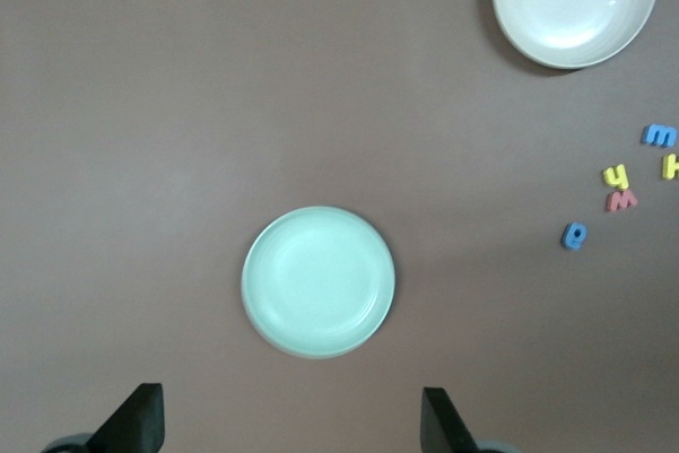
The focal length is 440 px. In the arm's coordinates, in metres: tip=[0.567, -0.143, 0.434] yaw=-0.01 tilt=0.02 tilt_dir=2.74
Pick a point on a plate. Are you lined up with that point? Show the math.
Plate: at (319, 272)
Where the gripper would land: (318, 262)
Error right in the image: about 0.000 m
Error up in the image: about -0.015 m
Image right, in the arm's axes = (cos(yaw), sin(yaw)) = (cos(-0.01), sin(-0.01)) = (1.000, -0.010)
Image up, in the arm's axes = (-sin(yaw), cos(yaw)) = (0.010, 1.000)
Move = error right * image right + error up * image up = 0.000 * (1.000, -0.010) + (-0.015) * (0.010, 1.000) = (0.000, -0.015) m
Goal = tip + move = (0.567, -0.143) + (0.000, -0.015) = (0.567, -0.158) m
Distance to move = sqrt(0.000^2 + (-0.015)^2) = 0.015 m
Lined up (within 0.02 m)? 0.015 < 0.02, so yes
